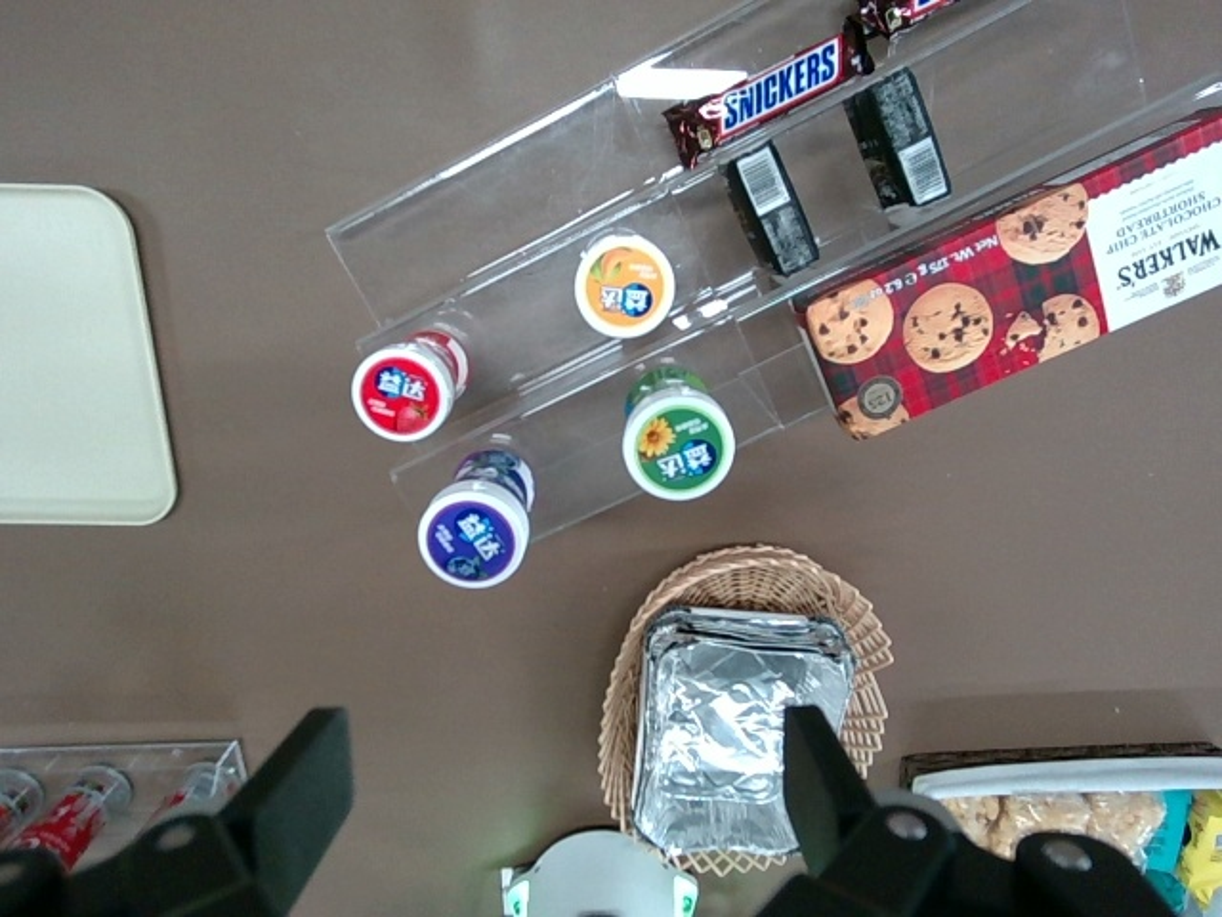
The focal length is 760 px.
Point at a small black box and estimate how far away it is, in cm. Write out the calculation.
Location: (770, 214)
Opposite edges: (745, 156), (795, 271)
Size in pixels = sqrt((795 - 745)**2 + (271 - 156)**2) = 125 px
Physical size ~ 6.6 cm
Distance = focal length * physical size / size in pixels = 760 * 6.6 / 125 = 40.1 cm
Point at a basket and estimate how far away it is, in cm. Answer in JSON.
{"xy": [760, 577], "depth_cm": 61.7}
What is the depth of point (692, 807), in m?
0.597
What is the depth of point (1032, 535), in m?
0.620
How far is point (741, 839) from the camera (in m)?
0.604
